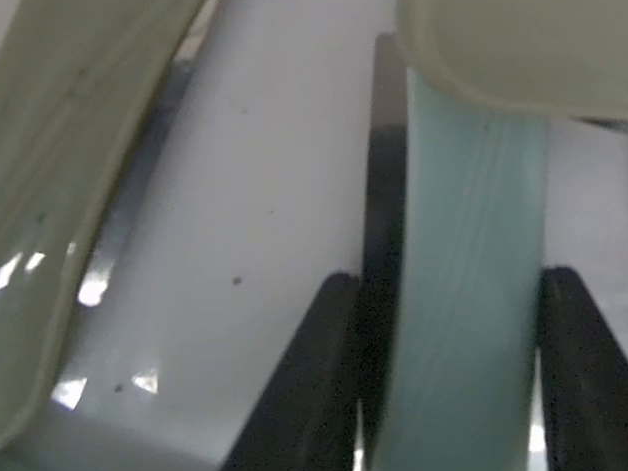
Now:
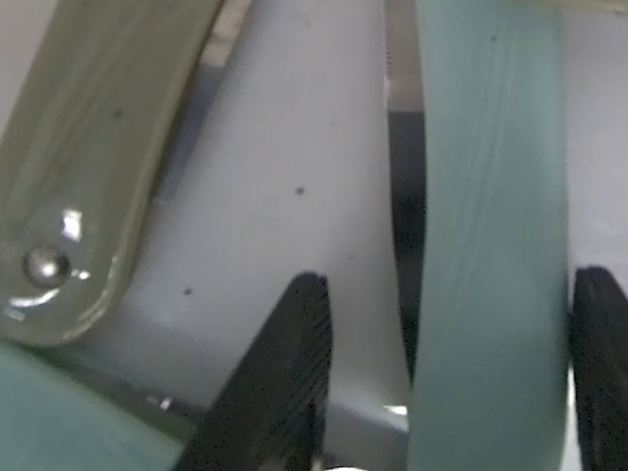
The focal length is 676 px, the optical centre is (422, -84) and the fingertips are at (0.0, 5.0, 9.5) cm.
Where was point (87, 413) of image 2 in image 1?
out of view
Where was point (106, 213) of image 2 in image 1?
[28, 319]
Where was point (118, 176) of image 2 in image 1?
[40, 280]
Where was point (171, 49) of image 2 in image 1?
[99, 146]
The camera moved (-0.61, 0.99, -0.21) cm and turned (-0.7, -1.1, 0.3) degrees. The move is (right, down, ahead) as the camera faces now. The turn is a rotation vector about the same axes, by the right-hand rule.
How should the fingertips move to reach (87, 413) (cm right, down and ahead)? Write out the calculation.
Match in image 1: out of view, so can't triangulate
Depth ≈ 8.5 cm
Right of the camera ≈ -4.2 cm
Down from the camera ≈ 5.8 cm
Offset = (right, down, depth) − fingertips = (-4.2, 5.8, 8.5) − (0.0, 5.0, 9.5) = (-4.2, 0.8, -1.0) cm
Between the fingers? maybe
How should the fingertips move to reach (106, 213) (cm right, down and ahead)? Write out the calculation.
Match in image 1: (28, 319)
Lens distortion: small
Corrected for the turn = (28, 319) rotated by (0.7, 1.1, -0.3) degrees = (50, 306)
Disparity in y = 306 − 213 = 93 px
Pixels from centre = 306 − (-84) = 390 px
Depth = (focal length × move down − pixels from centre × move ahead) ÷ disparity = (676 × 0.99 − 390 × (-0.21)) ÷ 93 = (669.24 − (-81.9)) ÷ 93 = 751.14 ÷ 93 = 8.1 cm
Right of the camera ≈ -3.8 cm
Down from the camera ≈ 3.3 cm
Offset = (right, down, depth) − fingertips = (-3.8, 3.3, 8.1) − (0.0, 5.0, 9.5) = (-3.8, -1.7, -1.4) cm
Between the fingers? no
